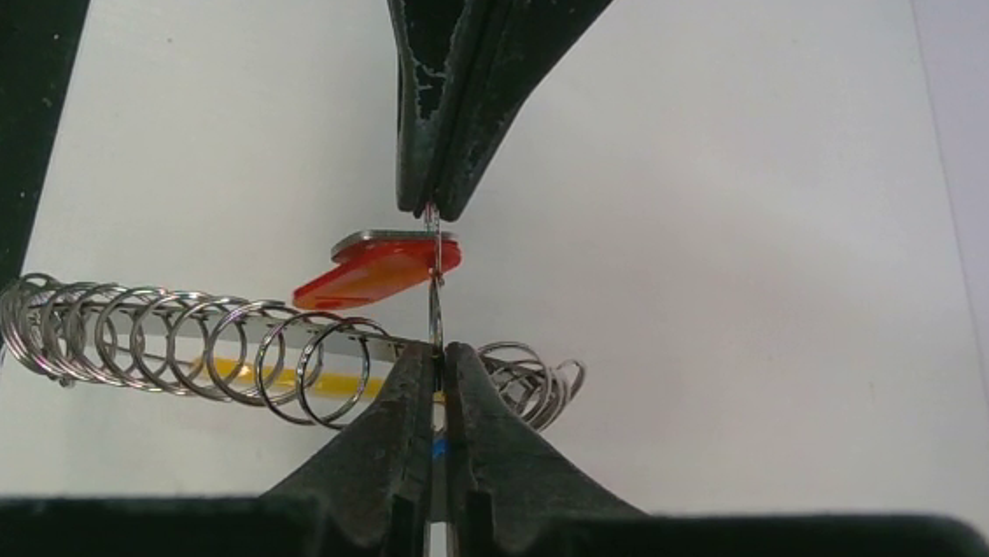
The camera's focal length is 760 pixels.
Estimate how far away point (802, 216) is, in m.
0.53
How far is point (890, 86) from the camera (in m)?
0.67
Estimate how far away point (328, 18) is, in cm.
34.9
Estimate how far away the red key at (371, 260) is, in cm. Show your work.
Physical size ≈ 1.5 cm
Edges: (360, 232), (386, 299)
Size in pixels = sqrt((386 - 360)^2 + (299 - 232)^2) = 72 px
Depth = focal length * physical size / size in pixels = 760 * 1.5 / 72 = 15.8 cm
